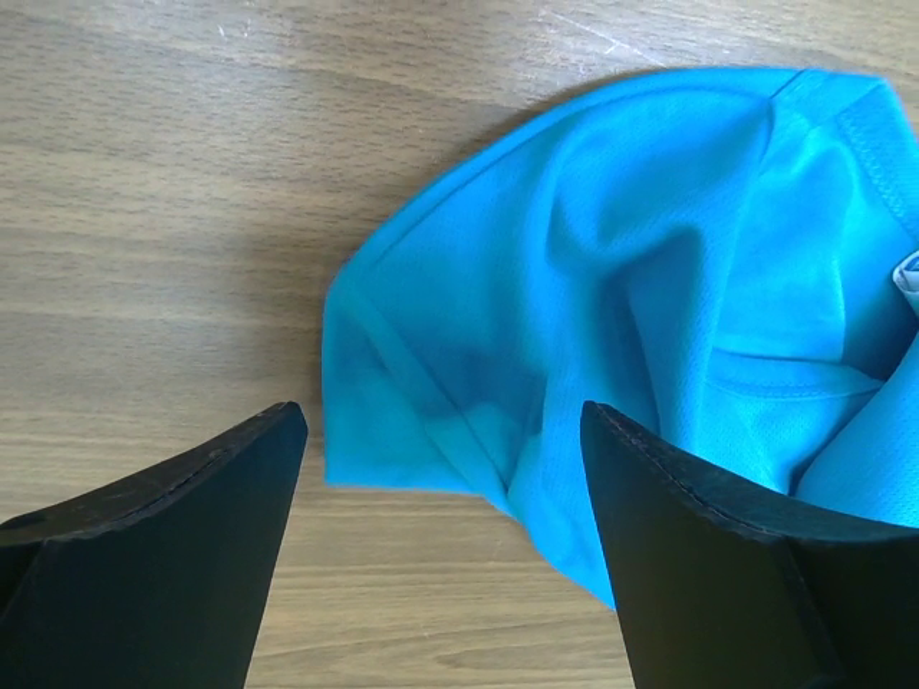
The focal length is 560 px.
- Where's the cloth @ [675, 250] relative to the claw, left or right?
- Right.
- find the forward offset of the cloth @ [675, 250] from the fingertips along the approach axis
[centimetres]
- About 3.5 centimeters.
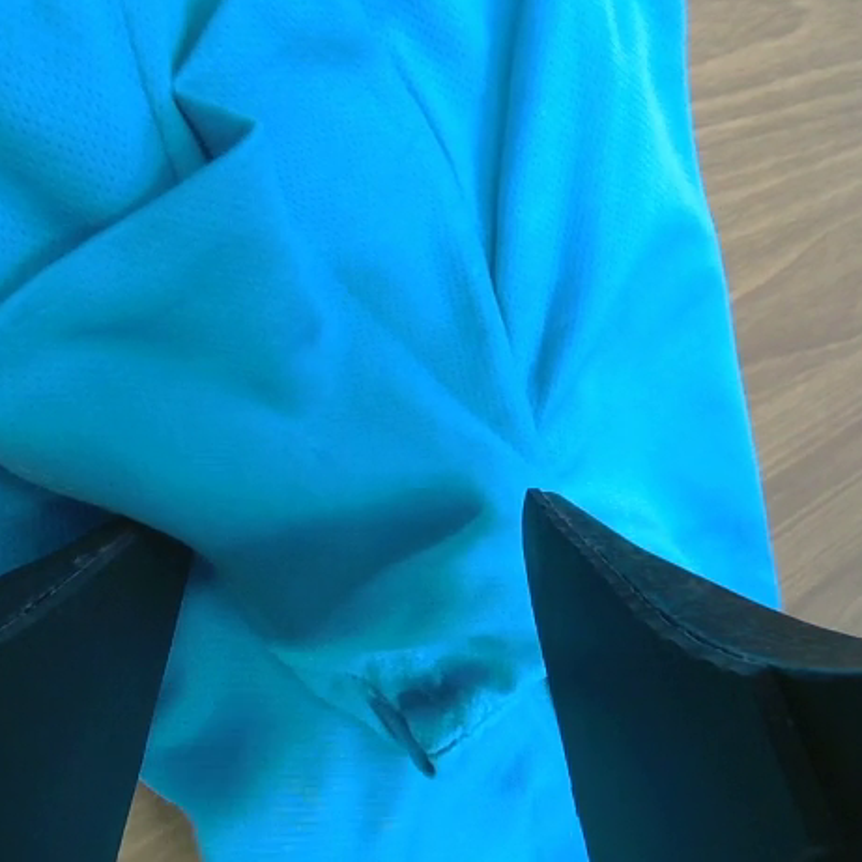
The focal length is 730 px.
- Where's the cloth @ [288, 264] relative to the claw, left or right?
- Left.
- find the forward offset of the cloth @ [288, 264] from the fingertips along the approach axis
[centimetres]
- About 2.6 centimeters.
